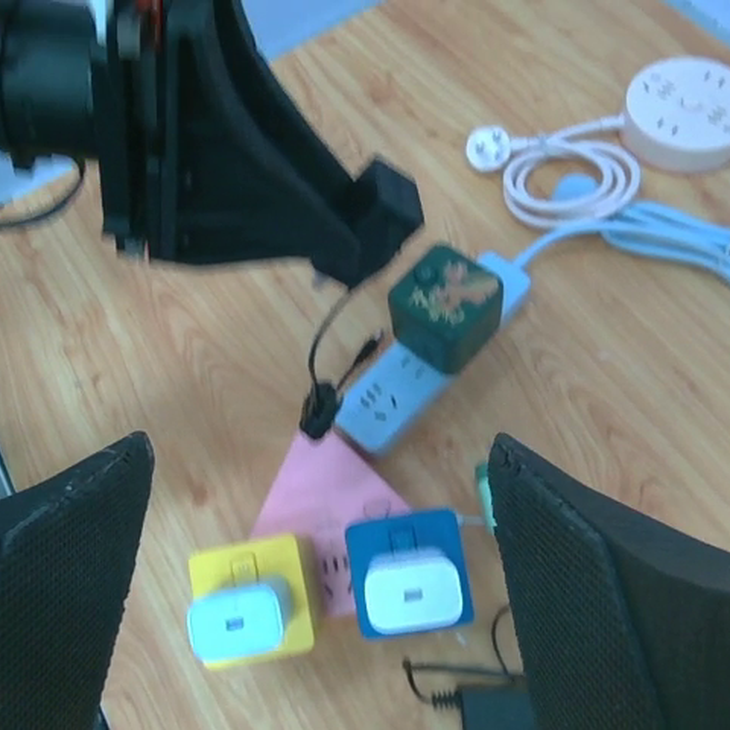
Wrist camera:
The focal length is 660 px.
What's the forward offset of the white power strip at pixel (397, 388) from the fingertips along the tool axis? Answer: 19.4 cm
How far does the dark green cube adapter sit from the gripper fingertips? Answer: 27.1 cm
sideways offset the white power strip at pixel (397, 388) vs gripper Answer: 4.1 cm right
